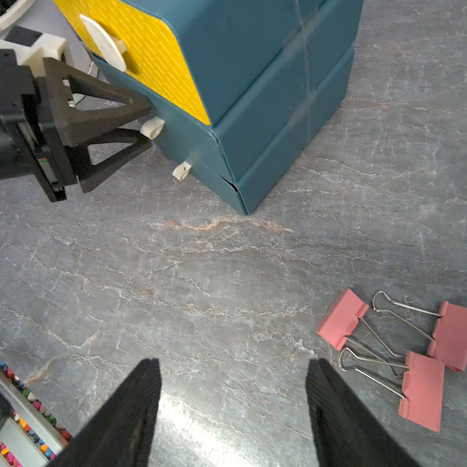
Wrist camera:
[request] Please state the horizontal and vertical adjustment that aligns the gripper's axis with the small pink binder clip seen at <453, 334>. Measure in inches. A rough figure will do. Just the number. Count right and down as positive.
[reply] 8, 4
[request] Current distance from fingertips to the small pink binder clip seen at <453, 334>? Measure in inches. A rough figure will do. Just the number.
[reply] 9
